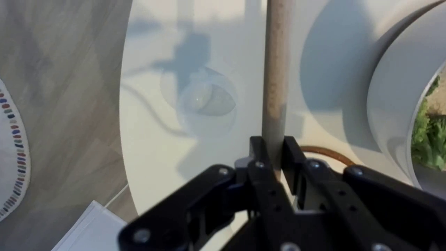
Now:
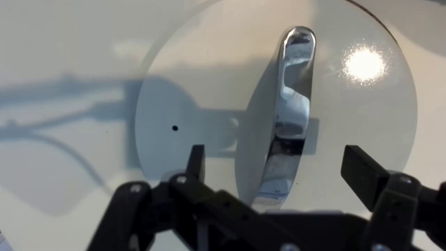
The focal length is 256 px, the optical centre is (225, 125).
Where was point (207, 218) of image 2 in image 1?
on the gripper
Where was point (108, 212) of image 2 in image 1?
on the gripper
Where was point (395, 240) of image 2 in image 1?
on the gripper
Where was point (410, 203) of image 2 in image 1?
on the gripper
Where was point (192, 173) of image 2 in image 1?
on the gripper
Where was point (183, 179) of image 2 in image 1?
on the gripper
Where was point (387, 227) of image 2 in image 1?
on the gripper
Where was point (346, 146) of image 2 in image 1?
on the gripper
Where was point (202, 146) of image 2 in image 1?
on the gripper
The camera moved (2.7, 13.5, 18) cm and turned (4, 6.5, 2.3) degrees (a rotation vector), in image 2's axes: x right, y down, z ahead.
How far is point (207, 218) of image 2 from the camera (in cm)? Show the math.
Match in image 1: it moves with the camera, so can't triangulate
Depth ≈ 9.1 cm
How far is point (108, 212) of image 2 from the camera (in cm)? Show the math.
Match in image 1: it moves with the camera, so can't triangulate
Depth ≈ 9.3 cm
